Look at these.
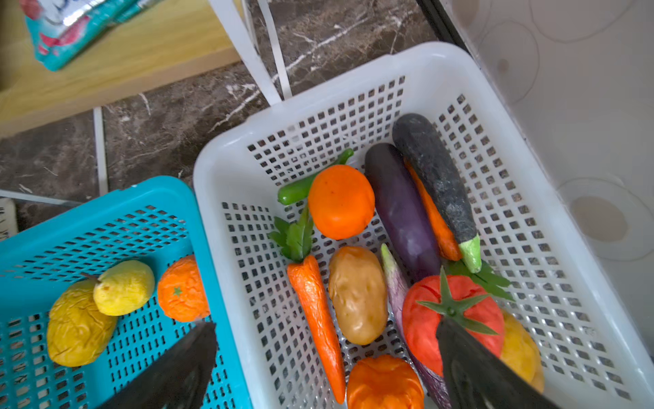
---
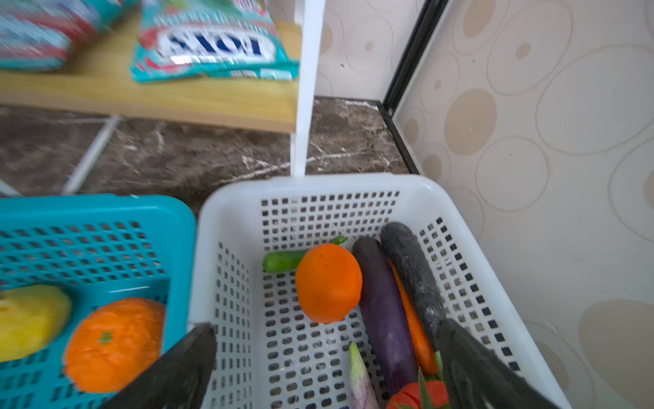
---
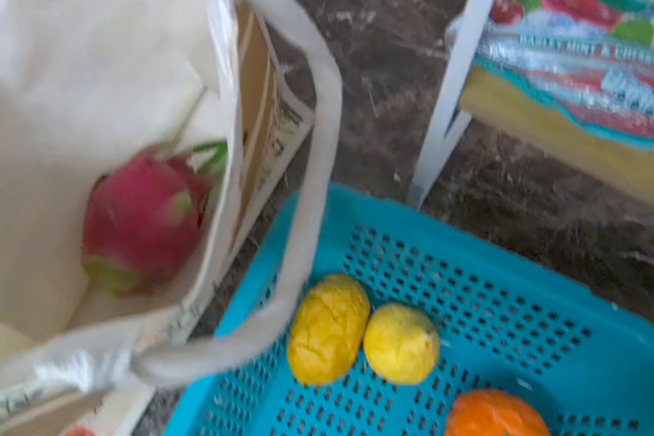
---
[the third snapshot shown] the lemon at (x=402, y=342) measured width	54 mm.
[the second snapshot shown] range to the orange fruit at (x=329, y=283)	217 mm.
